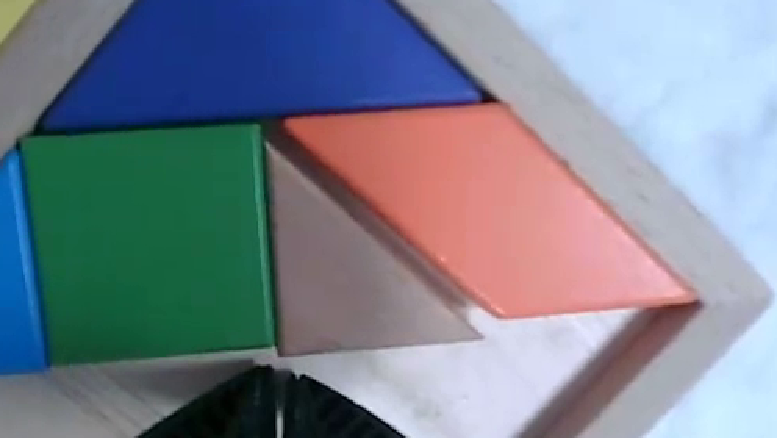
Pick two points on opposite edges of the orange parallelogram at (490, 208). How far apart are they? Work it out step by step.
Actual size ~ 2.6 cm
Edge pixels: (438, 269), (545, 147)
Apparent size = sqrt((545 - 438)**2 + (269 - 147)**2) = 162 px
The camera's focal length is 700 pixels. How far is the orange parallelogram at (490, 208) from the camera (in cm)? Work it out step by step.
Depth = focal length * actual size / apparent size = 700 * 2.6 / 162 = 11.2 cm
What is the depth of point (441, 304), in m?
0.116
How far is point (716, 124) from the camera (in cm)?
12.6
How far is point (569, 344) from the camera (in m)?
0.129
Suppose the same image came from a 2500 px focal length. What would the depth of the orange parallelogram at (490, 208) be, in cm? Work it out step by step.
Depth = focal length * actual size / apparent size = 2500 * 2.6 / 162 = 40.1 cm
